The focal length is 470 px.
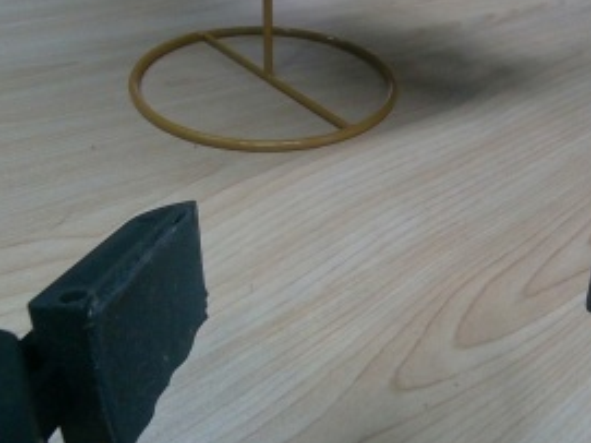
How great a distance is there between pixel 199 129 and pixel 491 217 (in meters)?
0.15

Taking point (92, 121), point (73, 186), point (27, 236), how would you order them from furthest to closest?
point (92, 121)
point (73, 186)
point (27, 236)

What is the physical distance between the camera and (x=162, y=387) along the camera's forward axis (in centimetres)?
8.0

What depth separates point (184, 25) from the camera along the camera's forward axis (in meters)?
0.36

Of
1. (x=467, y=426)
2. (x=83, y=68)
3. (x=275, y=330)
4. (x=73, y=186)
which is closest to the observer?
(x=467, y=426)

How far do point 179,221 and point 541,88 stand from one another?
0.31 m

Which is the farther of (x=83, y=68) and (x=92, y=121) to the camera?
(x=83, y=68)

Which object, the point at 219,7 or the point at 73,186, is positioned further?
the point at 219,7

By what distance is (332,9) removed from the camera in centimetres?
40.5

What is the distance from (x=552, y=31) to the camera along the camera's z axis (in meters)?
0.39

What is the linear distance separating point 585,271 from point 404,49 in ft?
0.75

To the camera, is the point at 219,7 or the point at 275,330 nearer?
the point at 275,330

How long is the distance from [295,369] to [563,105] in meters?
0.26

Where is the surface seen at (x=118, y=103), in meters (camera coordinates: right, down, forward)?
(-0.096, -0.065, 0.271)

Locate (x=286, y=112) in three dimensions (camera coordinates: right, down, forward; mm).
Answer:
(-4, -62, 270)

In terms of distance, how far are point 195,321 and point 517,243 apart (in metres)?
0.15

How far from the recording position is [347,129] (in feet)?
0.82

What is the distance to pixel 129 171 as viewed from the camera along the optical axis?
22.6cm

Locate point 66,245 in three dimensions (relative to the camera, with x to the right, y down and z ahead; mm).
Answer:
(-86, 9, 190)

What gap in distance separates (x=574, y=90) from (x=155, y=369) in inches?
13.17

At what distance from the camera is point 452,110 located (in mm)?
279

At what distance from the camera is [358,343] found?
15.7cm

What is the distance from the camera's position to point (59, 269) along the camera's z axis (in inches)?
7.11
